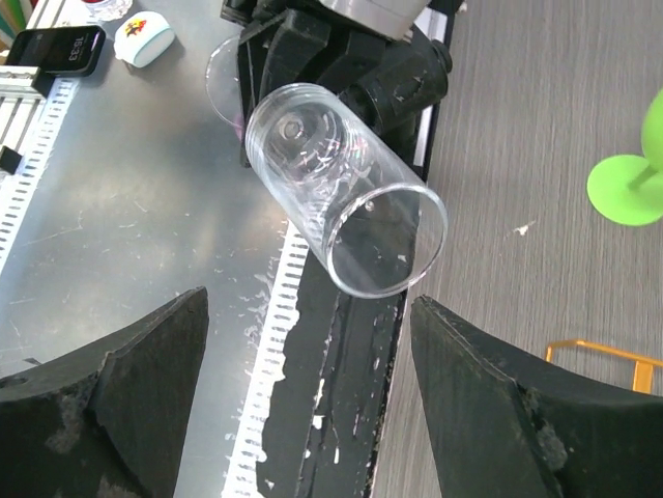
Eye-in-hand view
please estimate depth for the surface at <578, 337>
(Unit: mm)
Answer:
411 millimetres
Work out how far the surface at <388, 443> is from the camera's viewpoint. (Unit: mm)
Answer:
406 millimetres
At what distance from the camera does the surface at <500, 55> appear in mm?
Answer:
509 millimetres
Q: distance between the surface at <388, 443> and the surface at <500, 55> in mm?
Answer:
430 millimetres
